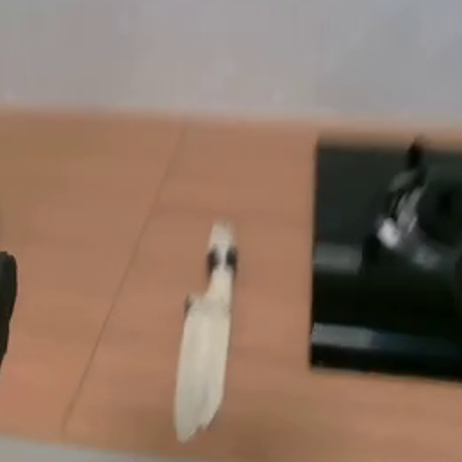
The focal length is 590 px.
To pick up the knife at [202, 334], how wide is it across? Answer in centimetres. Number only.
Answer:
4.2
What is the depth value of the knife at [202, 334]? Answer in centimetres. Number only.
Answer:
52.1
